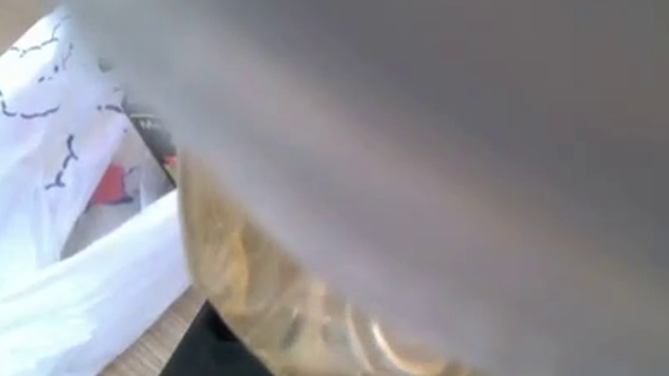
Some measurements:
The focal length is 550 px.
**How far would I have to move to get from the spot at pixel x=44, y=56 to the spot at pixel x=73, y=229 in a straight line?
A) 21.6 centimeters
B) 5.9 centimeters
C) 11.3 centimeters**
C

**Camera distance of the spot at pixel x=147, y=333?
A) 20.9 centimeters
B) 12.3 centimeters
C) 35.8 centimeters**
C

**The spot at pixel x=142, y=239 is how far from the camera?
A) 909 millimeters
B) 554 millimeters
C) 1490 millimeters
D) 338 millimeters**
D

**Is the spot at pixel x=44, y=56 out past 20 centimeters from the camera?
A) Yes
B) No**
A

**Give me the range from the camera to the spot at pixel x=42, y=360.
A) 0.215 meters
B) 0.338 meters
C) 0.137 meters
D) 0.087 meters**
B

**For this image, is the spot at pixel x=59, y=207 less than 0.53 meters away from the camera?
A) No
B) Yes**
B

